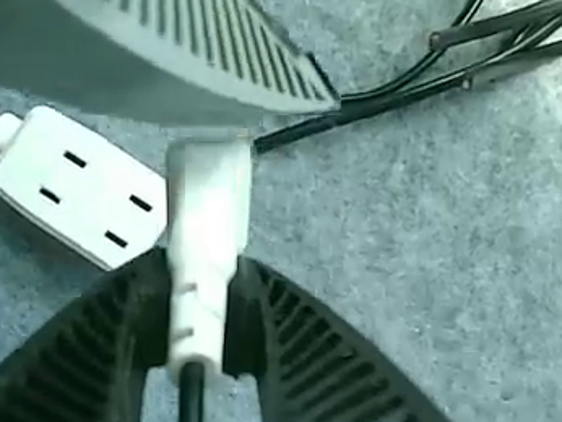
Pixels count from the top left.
Q: How far would I have to move to get from point <138, 83> to the outlet socket located at <73, 180> in a straight line?
A: Approximately 11.9 cm
Q: distance from camera to the outlet socket located at <73, 180>?
A: Approximately 20.0 cm
Q: Is point <543, 343> at a shallower depth than point <221, 356>?
A: No
Q: Tell me how far into the scene the white plug located at <203, 224> sits, measured from the camera.
A: Approximately 12.3 cm
Q: depth from camera for point <328, 57>
A: Approximately 22.6 cm
Q: Distance from camera: which is greater, point <138, 83> or point <312, 33>?
A: Point <312, 33>
